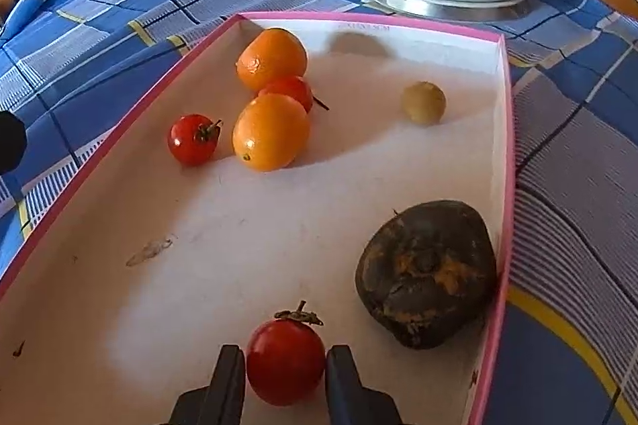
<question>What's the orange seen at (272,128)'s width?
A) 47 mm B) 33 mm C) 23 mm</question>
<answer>B</answer>
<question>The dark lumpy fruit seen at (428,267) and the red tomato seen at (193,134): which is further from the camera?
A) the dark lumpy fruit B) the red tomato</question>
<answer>B</answer>
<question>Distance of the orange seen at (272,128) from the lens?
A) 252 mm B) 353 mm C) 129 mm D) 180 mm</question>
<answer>D</answer>
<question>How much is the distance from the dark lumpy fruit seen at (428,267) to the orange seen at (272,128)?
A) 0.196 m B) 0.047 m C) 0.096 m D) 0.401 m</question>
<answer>C</answer>
